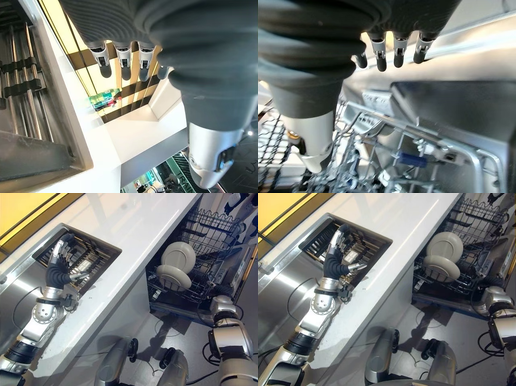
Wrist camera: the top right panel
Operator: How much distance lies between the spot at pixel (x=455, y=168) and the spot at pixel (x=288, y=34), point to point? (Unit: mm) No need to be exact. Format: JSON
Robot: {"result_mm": 148}
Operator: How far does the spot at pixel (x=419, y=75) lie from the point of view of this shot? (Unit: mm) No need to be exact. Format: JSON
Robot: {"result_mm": 158}
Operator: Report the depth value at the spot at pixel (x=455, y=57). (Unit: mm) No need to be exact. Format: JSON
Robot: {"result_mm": 125}
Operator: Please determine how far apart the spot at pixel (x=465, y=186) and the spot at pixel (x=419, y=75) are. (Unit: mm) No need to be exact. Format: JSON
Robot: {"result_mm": 119}
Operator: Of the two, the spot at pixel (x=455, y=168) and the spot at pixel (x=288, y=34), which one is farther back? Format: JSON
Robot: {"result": "spot at pixel (x=455, y=168)"}
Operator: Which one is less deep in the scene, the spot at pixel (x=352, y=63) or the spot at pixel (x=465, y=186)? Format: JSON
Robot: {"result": "spot at pixel (x=352, y=63)"}
